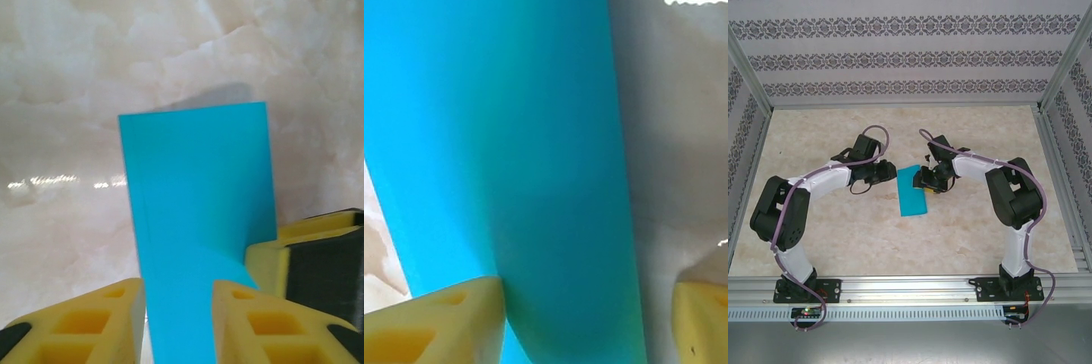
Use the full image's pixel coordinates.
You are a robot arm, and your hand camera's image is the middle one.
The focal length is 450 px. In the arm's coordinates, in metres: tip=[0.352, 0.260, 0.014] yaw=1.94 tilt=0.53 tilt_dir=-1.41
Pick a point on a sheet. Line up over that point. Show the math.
Sheet: pixel (466, 81)
Spot straight below the gripper: (593, 297)
Error right in the picture ≈ -0.027 m
Error up in the picture ≈ 0.045 m
Picture right, in the arm's axes = (cos(yaw), sin(yaw)) = (cos(1.94), sin(1.94)) = (-0.361, 0.933)
Picture up, in the arm's axes = (-sin(yaw), cos(yaw)) = (-0.933, -0.361)
Move = error right × picture right + error up × picture up = -0.027 × (-0.361, 0.933) + 0.045 × (-0.933, -0.361) = (-0.032, -0.041) m
Goal = tip + move = (0.352, 0.260) + (-0.032, -0.041) = (0.320, 0.219) m
Length of the move = √((-0.032)² + (-0.041)²) = 0.052 m
Already lined up (within 0.02 m)? 0.052 ≥ 0.02, so no
